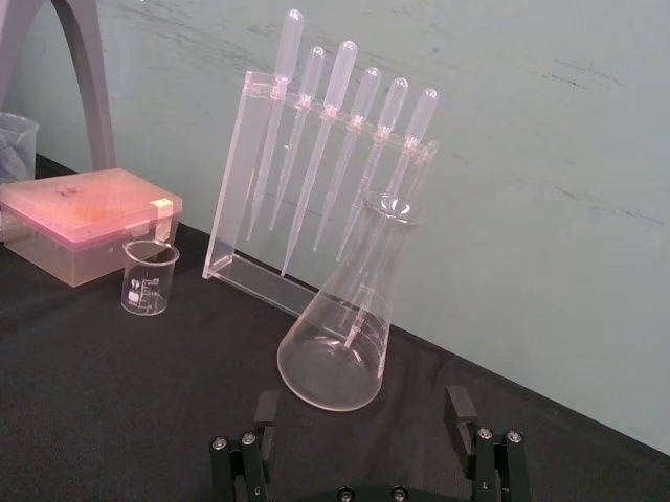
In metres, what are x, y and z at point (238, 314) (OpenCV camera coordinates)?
(-0.088, 0.049, 0.359)

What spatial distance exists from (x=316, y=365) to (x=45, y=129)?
84.8 cm

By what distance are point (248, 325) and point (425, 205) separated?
373mm

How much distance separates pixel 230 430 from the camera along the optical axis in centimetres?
25.8

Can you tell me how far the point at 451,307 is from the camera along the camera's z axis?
2.184 ft

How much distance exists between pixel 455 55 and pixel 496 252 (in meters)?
0.281

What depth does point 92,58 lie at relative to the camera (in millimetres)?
350

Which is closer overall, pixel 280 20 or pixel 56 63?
pixel 280 20

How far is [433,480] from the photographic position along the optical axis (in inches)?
10.78

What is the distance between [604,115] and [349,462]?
514 mm

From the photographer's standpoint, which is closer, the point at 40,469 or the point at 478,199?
the point at 40,469

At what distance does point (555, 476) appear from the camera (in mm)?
312

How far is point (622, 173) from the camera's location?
52.5 centimetres

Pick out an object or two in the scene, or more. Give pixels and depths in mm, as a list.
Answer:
- Erlenmeyer flask (338, 350): 298 mm
- pipette stand (235, 183): 363 mm

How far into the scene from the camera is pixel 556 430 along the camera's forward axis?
1.177ft

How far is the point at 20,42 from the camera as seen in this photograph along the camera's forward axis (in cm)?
29.4

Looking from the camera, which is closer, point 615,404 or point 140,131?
point 615,404

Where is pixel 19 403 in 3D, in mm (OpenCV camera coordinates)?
(-180, 82, 231)
